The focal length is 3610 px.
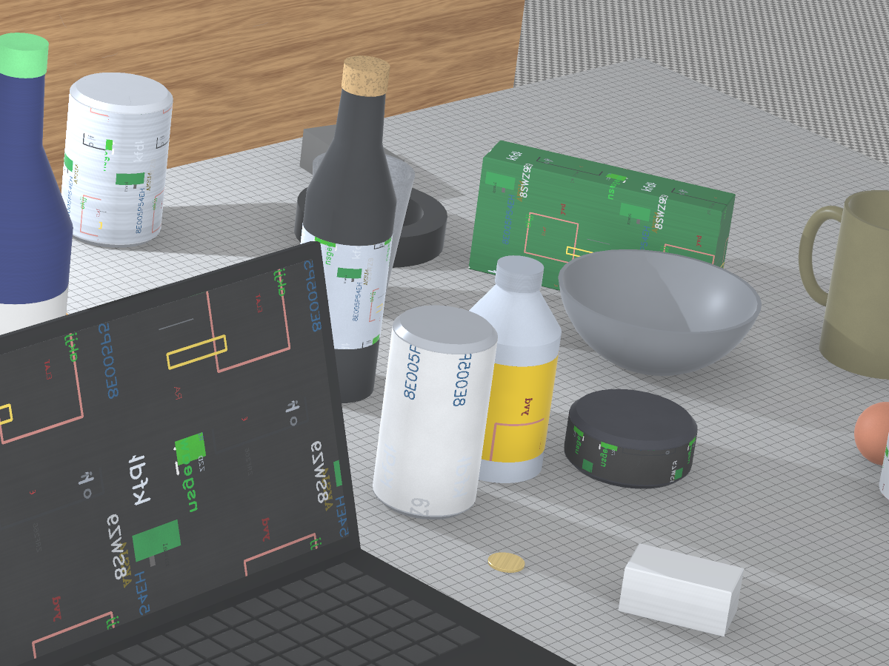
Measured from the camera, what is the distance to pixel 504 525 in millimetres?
2279

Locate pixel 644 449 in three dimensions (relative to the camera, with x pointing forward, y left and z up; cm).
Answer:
(233.4, -12.9, -7.5)

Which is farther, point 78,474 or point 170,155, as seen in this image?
point 170,155

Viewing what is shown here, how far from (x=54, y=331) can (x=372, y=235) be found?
0.40 metres

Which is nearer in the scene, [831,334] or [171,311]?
[171,311]

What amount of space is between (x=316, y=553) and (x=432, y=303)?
0.44 meters

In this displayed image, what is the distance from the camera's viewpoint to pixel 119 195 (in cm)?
258.7

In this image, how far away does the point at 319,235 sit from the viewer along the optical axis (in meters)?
2.37

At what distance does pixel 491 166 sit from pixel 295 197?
19.2 centimetres

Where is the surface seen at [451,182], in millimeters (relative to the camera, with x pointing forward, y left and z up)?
(2802, -5, 117)

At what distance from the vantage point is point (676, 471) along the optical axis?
7.721ft

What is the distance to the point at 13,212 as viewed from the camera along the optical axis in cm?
211.8

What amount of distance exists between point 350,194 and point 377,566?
0.950ft

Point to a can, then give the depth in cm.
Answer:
[434,411], 223.9 cm

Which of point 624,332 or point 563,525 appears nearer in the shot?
point 563,525

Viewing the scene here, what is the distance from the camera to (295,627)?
210.0 cm

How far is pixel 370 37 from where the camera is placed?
3098 mm

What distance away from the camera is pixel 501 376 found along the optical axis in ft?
7.55

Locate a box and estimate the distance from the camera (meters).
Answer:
[588, 212], 2.602 meters
